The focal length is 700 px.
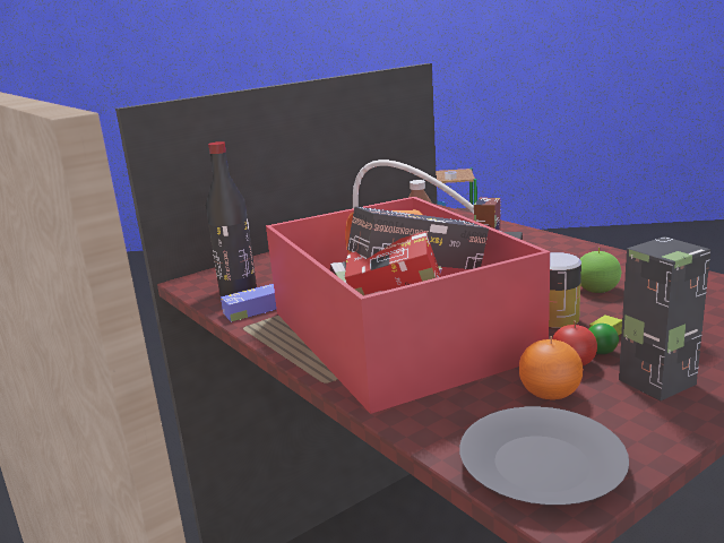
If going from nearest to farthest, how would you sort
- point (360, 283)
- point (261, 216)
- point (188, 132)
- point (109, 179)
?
point (109, 179) → point (360, 283) → point (188, 132) → point (261, 216)

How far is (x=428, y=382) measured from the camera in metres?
0.982

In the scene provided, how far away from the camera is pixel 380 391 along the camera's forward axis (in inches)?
37.44

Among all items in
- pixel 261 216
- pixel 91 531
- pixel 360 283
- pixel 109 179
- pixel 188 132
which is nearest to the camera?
pixel 109 179

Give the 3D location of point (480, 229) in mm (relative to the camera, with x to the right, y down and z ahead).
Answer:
(183, -66, 1085)

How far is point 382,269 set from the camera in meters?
0.982

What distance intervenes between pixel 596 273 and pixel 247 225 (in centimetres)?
65.5

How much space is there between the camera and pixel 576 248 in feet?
4.946

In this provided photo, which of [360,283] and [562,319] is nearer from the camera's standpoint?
[360,283]

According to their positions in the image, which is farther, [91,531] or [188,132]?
[188,132]

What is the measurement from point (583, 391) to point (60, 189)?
0.806 m

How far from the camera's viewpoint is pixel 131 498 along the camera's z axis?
0.390 meters

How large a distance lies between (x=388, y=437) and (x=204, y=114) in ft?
2.834

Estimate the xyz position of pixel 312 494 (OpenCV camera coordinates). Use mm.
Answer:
(-134, 611, 1915)

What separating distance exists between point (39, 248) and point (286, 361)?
2.378ft

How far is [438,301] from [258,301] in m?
0.454

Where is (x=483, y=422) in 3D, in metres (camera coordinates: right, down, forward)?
(0.153, 0.190, 0.882)

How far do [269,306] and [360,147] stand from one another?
1.923 ft

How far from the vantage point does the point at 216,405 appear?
1.658 meters

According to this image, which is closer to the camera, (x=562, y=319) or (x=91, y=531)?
(x=91, y=531)

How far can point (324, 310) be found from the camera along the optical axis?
104.2 cm

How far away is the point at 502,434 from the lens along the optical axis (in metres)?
0.872

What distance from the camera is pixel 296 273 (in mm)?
1128
